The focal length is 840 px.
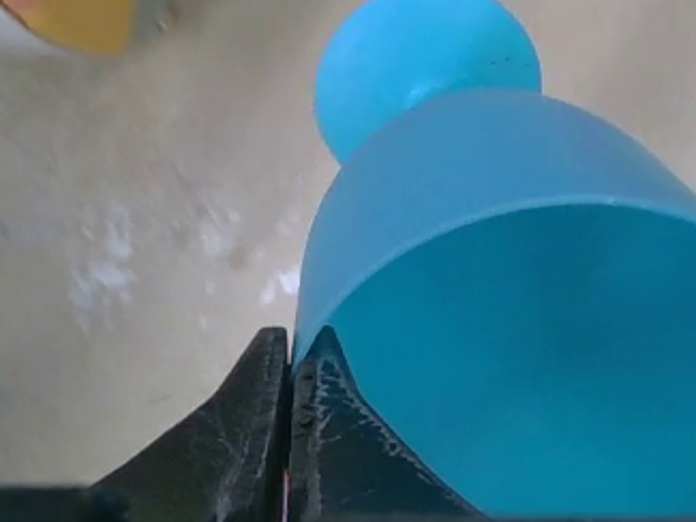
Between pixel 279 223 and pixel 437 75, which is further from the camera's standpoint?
pixel 279 223

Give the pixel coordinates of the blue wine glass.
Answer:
(549, 287)

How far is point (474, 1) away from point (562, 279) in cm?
11.0

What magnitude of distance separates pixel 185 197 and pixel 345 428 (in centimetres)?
42.5

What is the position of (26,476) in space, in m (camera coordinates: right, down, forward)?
(-0.205, 0.137, 0.538)

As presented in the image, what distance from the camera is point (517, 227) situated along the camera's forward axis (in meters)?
0.196

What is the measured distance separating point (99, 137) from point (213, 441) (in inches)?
17.83

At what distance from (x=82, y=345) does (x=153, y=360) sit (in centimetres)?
4.8

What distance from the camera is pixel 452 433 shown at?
0.188 metres

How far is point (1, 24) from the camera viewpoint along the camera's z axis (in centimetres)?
33.0

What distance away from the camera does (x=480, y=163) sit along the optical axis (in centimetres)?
13.7

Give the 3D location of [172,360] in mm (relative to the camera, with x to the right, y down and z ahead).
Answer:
(-108, 60, 516)

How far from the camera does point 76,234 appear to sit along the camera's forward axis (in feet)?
1.708

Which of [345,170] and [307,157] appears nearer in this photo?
[345,170]

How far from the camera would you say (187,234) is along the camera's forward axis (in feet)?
1.669

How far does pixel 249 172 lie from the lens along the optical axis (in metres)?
0.500

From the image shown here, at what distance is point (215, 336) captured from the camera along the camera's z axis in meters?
0.511

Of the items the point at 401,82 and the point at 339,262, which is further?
the point at 401,82
